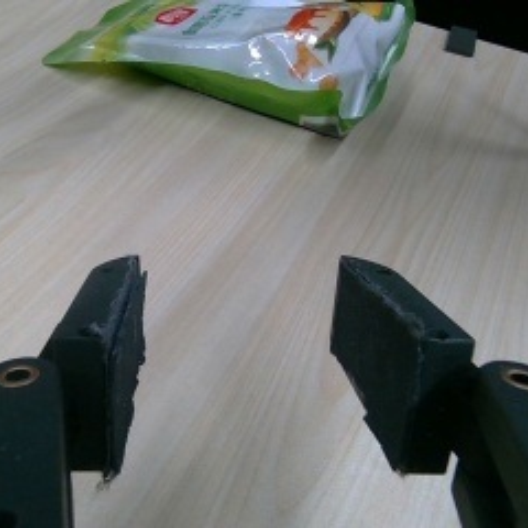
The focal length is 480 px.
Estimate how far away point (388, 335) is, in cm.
8.2
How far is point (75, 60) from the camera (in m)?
0.300
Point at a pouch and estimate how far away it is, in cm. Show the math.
Pixel: (249, 45)
Edge pixels: (51, 68), (392, 68)
Apparent span = 392 - 51 = 341 px
True span: about 20.9 cm
Depth = focal length * true span / apparent span = 480 * 20.9 / 341 = 29.4 cm
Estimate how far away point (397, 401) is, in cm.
7.8
